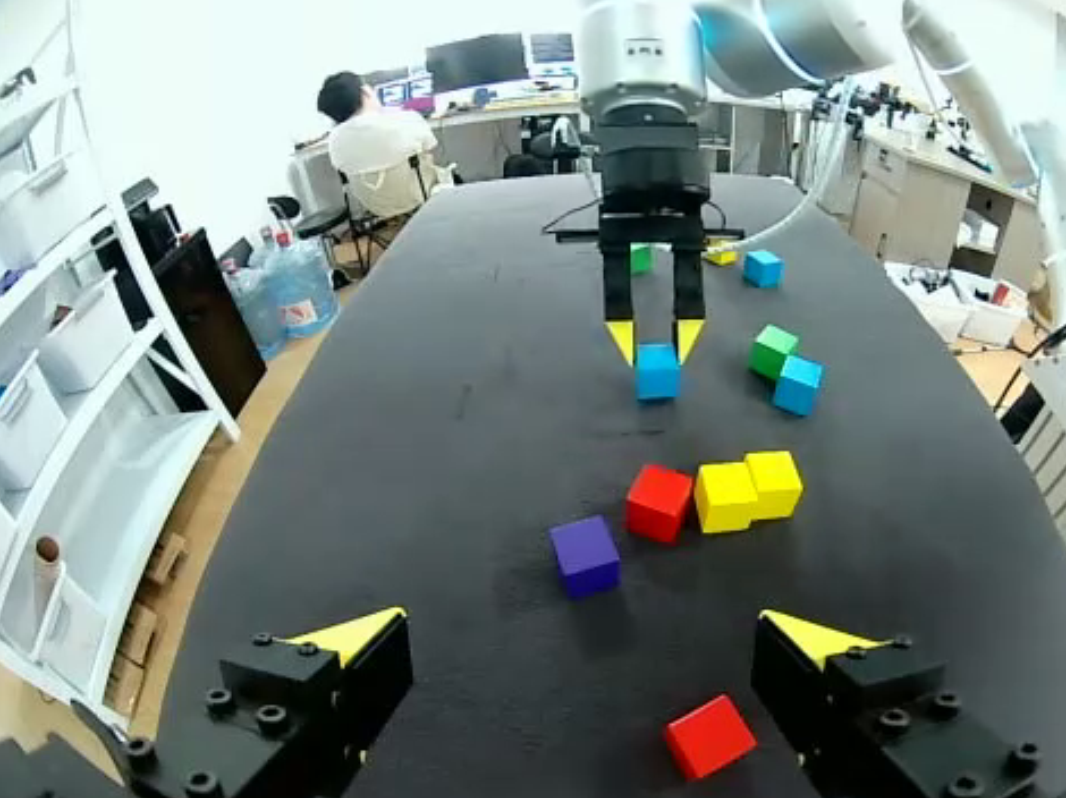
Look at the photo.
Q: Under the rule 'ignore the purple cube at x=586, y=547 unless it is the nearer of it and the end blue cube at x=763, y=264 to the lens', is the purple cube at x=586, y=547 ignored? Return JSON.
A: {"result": "no"}
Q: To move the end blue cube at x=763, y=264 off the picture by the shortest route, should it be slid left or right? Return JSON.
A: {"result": "right"}
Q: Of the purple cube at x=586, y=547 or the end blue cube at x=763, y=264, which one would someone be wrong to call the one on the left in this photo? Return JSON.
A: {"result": "the end blue cube"}
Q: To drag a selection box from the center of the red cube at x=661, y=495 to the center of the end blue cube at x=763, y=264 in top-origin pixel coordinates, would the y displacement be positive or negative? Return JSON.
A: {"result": "negative"}
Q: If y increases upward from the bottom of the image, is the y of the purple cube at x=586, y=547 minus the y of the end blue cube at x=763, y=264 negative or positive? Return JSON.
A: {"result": "negative"}
